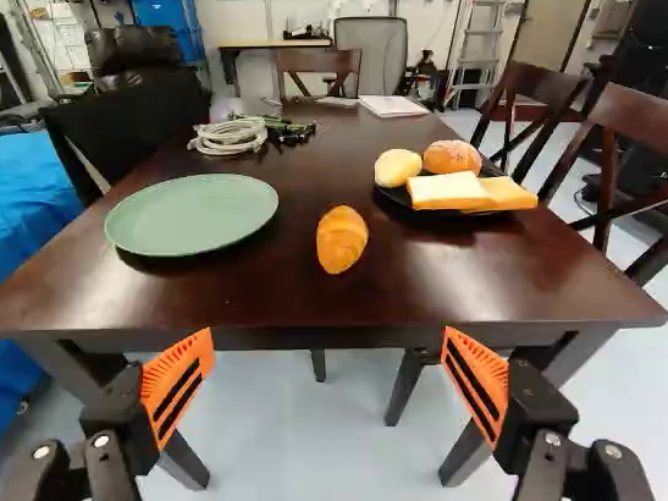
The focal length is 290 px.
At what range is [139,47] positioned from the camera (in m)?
2.33

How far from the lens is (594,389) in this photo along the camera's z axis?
999 millimetres

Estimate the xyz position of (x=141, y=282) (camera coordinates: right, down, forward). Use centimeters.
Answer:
(-23.2, 4.0, 34.2)

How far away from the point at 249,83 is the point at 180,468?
4086mm

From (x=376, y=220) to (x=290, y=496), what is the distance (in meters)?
0.75

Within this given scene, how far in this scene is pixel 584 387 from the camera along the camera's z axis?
1.00m

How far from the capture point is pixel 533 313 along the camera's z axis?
0.32 m

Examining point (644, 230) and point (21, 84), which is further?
point (21, 84)

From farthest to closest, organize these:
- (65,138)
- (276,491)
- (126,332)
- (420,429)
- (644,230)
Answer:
(644,230), (420,429), (276,491), (65,138), (126,332)

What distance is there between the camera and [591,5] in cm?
399.3

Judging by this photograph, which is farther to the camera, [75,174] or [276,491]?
[276,491]

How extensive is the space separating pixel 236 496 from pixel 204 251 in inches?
28.39

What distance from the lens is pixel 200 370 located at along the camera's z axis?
0.16 metres

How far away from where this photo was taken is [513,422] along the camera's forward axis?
4.34 inches

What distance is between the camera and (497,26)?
3.93 metres

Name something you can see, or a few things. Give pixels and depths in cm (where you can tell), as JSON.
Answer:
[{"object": "green plate", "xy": [193, 214], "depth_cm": 46.7}, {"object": "croissant", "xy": [342, 240], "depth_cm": 36.1}, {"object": "coiled cable", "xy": [230, 136]}, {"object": "dark bench", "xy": [413, 280], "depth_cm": 35.8}]

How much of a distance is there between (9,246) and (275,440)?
91.1 centimetres

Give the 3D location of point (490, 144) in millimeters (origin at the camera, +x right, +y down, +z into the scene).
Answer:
(1654, -1108, 3229)
